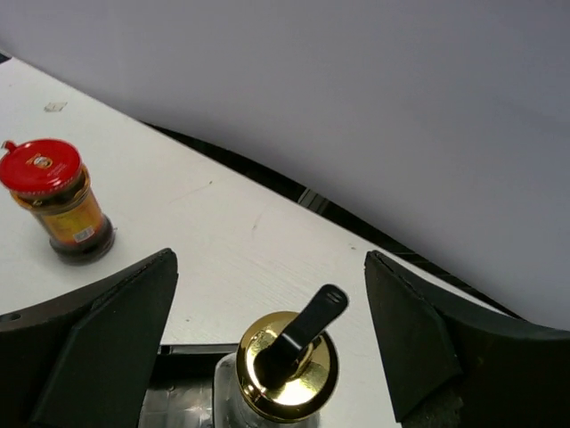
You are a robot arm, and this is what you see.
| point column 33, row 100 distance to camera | 545 mm |
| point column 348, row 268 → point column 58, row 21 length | 553 mm |
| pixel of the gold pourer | column 285, row 367 |
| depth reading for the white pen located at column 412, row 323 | Not in view |
